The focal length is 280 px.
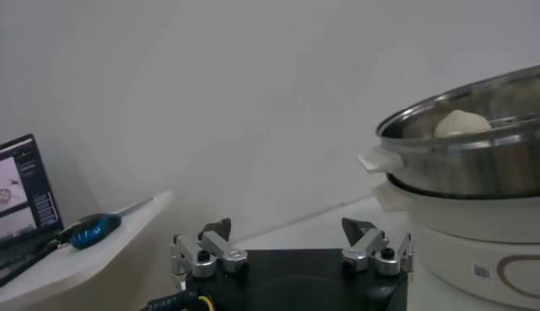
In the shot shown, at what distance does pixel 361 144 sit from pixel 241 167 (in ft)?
1.010

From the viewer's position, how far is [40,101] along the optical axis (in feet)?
2.319

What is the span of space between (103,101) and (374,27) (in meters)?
0.683

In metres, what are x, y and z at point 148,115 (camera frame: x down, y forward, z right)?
(-0.113, 0.701, -0.309)

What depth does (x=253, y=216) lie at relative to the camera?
749mm

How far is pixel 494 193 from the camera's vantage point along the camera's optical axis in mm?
271

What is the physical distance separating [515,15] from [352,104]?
0.392 metres

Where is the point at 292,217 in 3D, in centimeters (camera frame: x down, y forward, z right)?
(15.3, 74.5, 5.9)

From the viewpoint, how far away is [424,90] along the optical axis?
659 millimetres

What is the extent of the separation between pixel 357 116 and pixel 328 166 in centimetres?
14.3

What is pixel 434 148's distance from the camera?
0.295 m

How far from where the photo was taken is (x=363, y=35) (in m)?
0.642

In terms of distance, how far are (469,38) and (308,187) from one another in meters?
0.505

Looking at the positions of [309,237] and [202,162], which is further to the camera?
[202,162]

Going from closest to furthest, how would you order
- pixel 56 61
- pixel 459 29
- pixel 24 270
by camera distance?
pixel 24 270
pixel 459 29
pixel 56 61

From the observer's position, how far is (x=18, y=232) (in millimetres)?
637

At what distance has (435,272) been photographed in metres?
0.373

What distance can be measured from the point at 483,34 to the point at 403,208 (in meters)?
0.534

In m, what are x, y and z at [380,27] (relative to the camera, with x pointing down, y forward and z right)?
(-0.304, 0.636, 0.253)

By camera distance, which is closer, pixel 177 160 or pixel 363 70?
pixel 363 70

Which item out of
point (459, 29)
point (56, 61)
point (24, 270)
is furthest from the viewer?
point (56, 61)

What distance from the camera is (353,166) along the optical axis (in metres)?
0.708
